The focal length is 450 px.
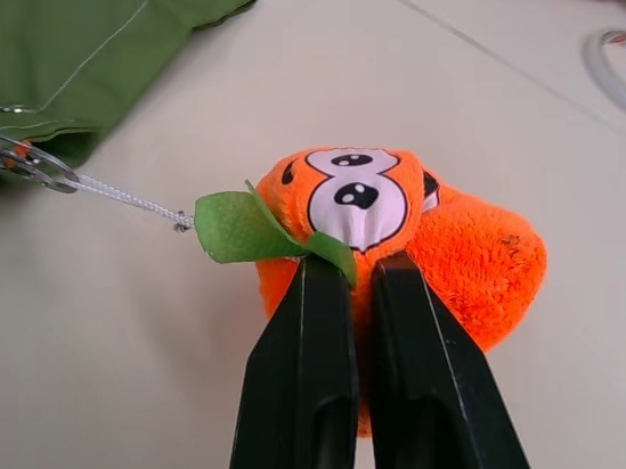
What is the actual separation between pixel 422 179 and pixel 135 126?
131 millimetres

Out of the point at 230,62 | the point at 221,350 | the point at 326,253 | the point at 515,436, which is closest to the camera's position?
the point at 515,436

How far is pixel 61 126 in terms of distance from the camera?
0.162 m

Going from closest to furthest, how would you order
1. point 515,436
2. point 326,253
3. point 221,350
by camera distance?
1. point 515,436
2. point 326,253
3. point 221,350

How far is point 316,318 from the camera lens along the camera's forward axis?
69 mm

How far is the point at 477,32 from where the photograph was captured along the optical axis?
29.3 cm

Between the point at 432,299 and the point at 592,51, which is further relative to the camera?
the point at 592,51

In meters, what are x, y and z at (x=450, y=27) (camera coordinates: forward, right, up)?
(0.287, 0.090, 0.135)

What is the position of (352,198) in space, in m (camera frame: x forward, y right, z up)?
(0.093, 0.008, 0.007)

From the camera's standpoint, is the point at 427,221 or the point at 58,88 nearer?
the point at 427,221

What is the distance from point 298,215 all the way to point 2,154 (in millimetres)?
110

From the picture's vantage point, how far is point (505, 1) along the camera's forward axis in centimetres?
32.1

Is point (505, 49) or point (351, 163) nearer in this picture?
point (351, 163)

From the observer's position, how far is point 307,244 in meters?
0.092

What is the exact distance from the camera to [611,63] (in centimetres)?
31.6

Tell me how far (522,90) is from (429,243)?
0.219 m

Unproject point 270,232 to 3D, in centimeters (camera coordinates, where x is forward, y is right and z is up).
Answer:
(9.9, -0.9, 0.0)

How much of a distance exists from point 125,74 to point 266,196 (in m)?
0.130

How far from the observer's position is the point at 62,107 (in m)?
0.177

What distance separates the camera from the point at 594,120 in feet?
0.918

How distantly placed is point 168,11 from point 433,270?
186 mm

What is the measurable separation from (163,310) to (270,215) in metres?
0.072

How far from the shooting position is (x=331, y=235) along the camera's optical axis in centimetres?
8.8
